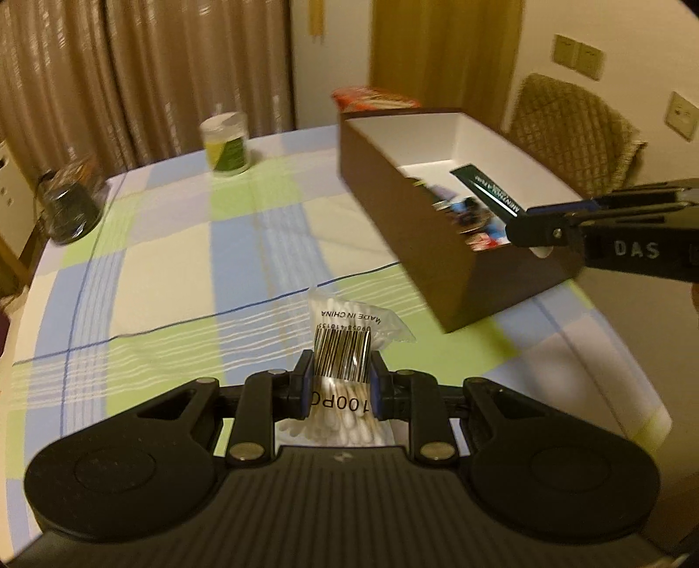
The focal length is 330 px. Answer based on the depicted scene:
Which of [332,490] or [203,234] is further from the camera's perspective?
[203,234]

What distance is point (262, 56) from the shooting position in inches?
46.61

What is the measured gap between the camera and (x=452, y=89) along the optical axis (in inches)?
30.38

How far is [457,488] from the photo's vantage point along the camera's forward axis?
0.049m

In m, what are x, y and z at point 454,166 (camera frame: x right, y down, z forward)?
(0.215, -0.217, 0.577)

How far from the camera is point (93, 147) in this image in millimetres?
1119

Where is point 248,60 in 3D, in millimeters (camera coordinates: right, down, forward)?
(-423, -983, 1181)

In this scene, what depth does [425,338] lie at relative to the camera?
0.329m

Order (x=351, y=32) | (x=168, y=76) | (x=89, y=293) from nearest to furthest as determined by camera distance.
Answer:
(x=89, y=293) → (x=351, y=32) → (x=168, y=76)

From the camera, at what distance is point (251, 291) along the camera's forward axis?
37.2 centimetres

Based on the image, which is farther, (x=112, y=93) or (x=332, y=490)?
(x=112, y=93)

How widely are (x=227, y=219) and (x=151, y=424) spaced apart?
43.8 cm

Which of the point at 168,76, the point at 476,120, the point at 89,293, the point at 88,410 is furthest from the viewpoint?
the point at 168,76

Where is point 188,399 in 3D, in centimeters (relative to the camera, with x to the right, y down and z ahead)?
(-4.5, 3.5, 8.3)

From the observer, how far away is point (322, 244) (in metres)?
0.426

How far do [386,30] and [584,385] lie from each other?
31.11 inches

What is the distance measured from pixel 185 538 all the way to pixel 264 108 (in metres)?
1.633

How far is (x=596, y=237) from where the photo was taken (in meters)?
0.111

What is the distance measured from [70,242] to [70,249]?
20 mm

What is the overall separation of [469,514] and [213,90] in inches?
63.99

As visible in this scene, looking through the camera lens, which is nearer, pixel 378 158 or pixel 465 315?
pixel 465 315

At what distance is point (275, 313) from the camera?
0.352 m

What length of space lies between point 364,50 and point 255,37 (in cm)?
80.0
